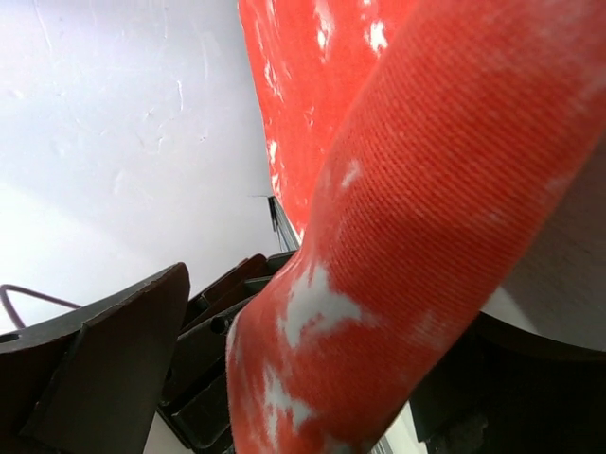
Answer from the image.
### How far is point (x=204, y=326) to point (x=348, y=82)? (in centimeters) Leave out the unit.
13.7

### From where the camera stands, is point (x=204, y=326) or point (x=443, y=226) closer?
point (x=443, y=226)

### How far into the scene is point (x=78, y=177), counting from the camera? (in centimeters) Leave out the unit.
73.1

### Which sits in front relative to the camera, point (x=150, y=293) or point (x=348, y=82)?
point (x=150, y=293)

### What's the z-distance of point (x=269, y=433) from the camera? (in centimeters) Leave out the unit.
9.3

